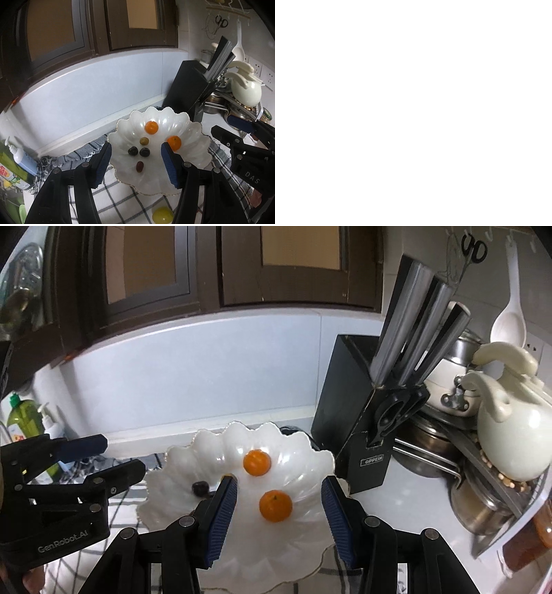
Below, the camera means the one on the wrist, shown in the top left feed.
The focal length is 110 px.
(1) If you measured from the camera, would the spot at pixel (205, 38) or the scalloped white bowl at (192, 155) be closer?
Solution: the scalloped white bowl at (192, 155)
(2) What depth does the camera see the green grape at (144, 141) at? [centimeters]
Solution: 31.3cm
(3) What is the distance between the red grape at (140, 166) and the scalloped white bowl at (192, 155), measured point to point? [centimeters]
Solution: 15.5cm
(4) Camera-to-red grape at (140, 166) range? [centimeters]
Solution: 25.8cm
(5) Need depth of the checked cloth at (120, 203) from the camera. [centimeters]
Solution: 19.7cm
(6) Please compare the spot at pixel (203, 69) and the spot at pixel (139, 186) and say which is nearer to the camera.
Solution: the spot at pixel (139, 186)
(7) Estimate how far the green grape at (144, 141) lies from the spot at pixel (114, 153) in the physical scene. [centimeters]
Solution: 9.7cm
